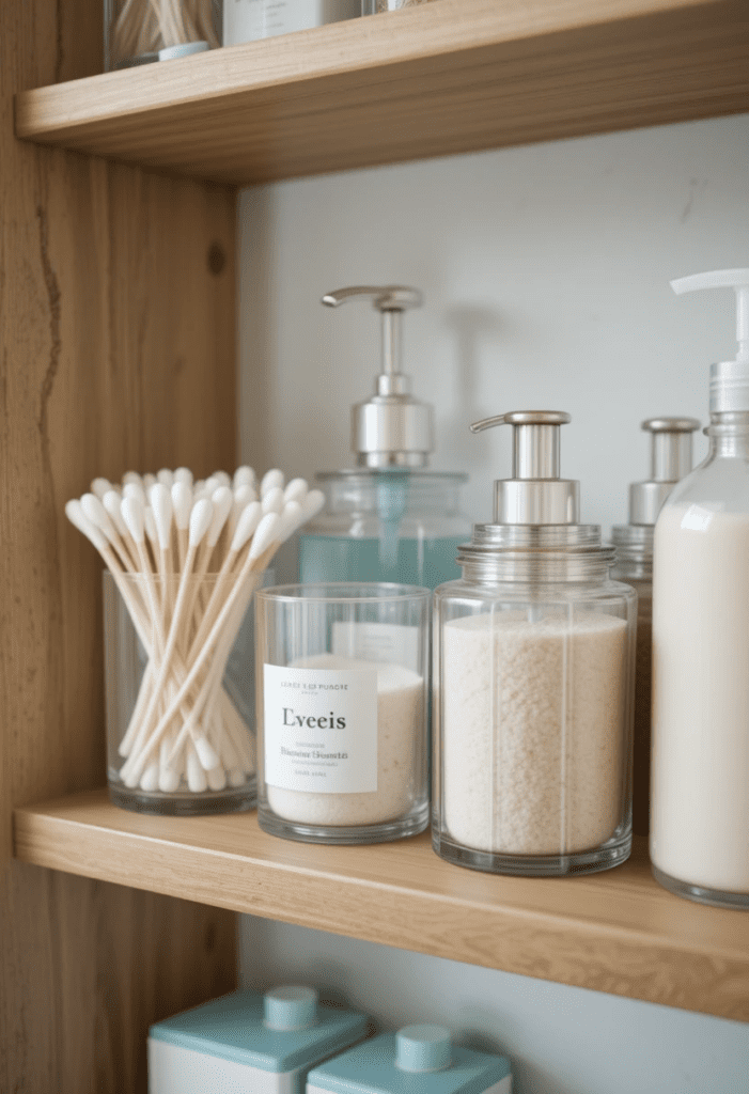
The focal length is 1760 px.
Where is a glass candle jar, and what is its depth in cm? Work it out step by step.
Pixel: (341, 712)
Endpoints: (341, 584), (341, 842)
Span in pixels = 842 - 584 = 258 px
Actual span ~ 7.6 cm
Distance from the camera = focal length * actual span / span in pixels = 1760 * 7.6 / 258 = 51.8 cm
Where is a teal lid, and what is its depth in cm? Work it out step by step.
Pixel: (259, 1034)
Endpoints: (151, 1030), (365, 1030)
Span in pixels = 365 - 151 = 214 px
Actual span ~ 7.3 cm
Distance from the camera = focal length * actual span / span in pixels = 1760 * 7.3 / 214 = 60.0 cm
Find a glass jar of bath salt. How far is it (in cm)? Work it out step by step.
Pixel: (533, 681)
Endpoints: (533, 874), (536, 411)
Span in pixels = sqrt((536 - 533)**2 + (874 - 411)**2) = 463 px
Actual span ~ 12.7 cm
Distance from the camera = focal length * actual span / span in pixels = 1760 * 12.7 / 463 = 48.3 cm
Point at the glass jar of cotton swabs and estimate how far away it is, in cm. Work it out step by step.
Pixel: (184, 628)
Endpoints: (171, 812), (190, 473)
Span in pixels = sqrt((190 - 171)**2 + (812 - 473)**2) = 340 px
Actual span ~ 10.6 cm
Distance from the camera = focal length * actual span / span in pixels = 1760 * 10.6 / 340 = 54.9 cm
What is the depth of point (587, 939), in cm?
45.6
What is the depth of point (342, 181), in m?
0.633
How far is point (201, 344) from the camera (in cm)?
64.5
